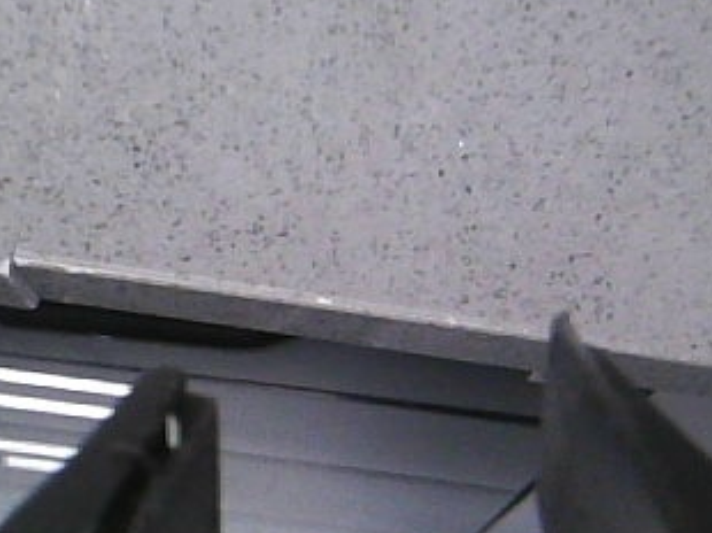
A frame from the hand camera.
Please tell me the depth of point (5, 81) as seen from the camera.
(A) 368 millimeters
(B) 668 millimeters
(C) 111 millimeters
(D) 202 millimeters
A
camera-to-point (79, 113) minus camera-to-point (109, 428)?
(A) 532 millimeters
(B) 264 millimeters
B
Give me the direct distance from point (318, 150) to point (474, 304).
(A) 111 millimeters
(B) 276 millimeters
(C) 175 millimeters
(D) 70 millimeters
D
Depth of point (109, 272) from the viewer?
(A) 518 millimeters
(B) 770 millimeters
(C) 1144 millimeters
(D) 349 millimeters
D
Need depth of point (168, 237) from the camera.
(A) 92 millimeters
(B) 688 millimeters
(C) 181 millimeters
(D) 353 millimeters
D
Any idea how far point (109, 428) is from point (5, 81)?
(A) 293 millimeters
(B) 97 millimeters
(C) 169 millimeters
A
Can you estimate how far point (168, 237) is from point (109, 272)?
21 millimeters
